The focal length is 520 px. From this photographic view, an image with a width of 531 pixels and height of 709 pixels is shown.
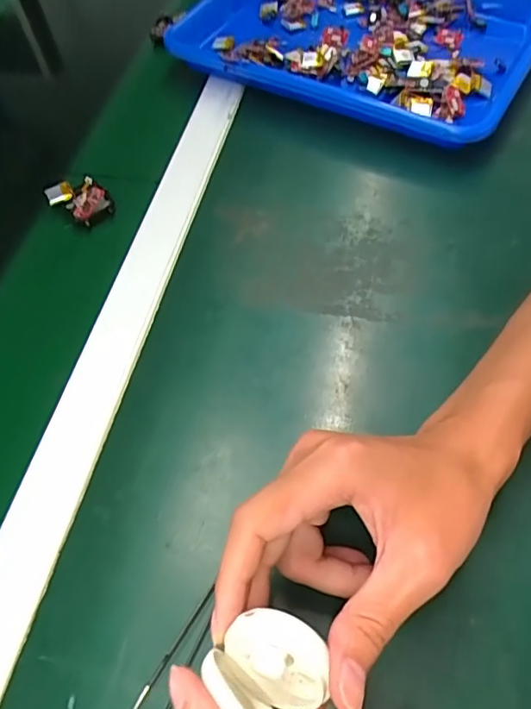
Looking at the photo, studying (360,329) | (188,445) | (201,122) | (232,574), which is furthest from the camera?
(201,122)

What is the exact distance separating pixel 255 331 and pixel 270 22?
38.9 cm

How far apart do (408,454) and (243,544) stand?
8.5 centimetres

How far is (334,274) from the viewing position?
0.394 metres

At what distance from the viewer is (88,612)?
0.914 ft

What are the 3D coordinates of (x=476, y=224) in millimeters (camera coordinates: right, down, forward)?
(163, -100, 405)

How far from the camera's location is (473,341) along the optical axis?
36.0 centimetres

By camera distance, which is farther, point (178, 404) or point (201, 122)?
point (201, 122)

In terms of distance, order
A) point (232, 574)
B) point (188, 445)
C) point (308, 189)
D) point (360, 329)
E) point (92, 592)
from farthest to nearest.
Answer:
point (308, 189), point (360, 329), point (188, 445), point (92, 592), point (232, 574)

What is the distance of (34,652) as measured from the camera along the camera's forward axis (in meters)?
0.273

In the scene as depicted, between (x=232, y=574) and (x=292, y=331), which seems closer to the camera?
(x=232, y=574)

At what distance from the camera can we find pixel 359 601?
212mm

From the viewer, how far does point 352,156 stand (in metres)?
0.474

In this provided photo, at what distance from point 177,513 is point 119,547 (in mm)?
36

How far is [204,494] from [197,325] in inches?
4.80

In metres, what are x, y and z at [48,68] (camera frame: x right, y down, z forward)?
(-0.880, -1.160, 2.124)

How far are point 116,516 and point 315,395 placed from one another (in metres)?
0.142

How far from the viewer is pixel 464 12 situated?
1.752 ft

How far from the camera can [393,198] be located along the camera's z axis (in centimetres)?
43.6

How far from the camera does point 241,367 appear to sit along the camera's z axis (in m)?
0.348

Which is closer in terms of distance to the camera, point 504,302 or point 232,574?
point 232,574

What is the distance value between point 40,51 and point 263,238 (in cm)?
218.8

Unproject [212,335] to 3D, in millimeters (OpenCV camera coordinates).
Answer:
(-37, -13, 363)
